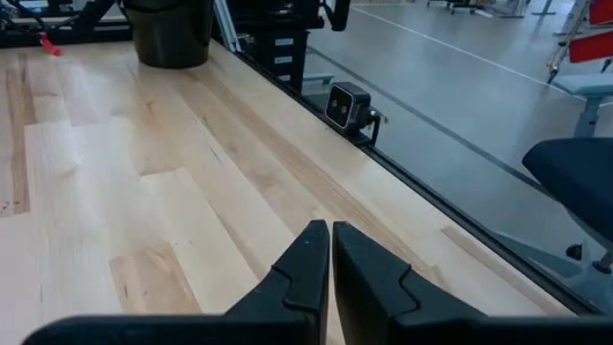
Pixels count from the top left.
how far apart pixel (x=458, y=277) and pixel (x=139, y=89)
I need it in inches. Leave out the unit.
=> 16.9
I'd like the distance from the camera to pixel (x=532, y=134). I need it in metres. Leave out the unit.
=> 2.348
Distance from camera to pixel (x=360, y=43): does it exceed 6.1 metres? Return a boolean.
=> false
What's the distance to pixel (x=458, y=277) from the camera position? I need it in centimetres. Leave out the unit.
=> 28.5
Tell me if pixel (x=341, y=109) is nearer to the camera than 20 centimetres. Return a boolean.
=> false
